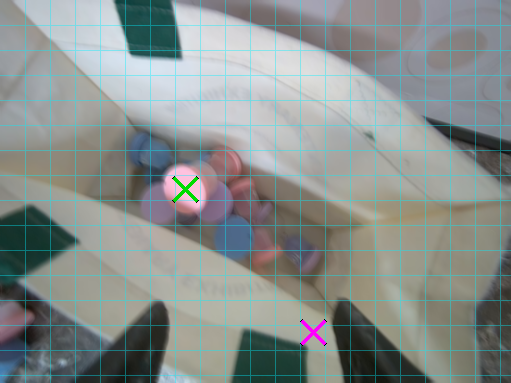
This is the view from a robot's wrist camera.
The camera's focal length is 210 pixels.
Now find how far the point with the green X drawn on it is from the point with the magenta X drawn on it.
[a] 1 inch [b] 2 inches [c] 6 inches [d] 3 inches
c

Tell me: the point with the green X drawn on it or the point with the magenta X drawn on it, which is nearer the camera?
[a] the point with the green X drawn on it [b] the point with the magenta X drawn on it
b

